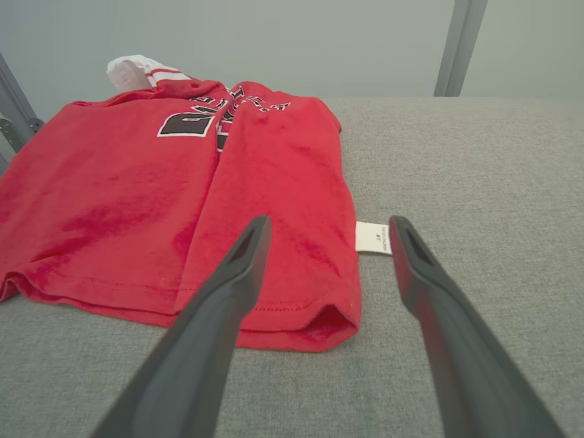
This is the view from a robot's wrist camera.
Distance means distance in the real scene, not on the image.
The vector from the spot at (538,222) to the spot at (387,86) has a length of 58.1 centimetres.
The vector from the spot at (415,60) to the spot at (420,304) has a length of 73.0 centimetres.
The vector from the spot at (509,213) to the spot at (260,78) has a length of 60.8 centimetres.
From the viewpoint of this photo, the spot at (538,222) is 20.2 centimetres away.
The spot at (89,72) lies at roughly 66.7 centimetres from the camera.
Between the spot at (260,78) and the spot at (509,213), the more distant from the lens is the spot at (260,78).
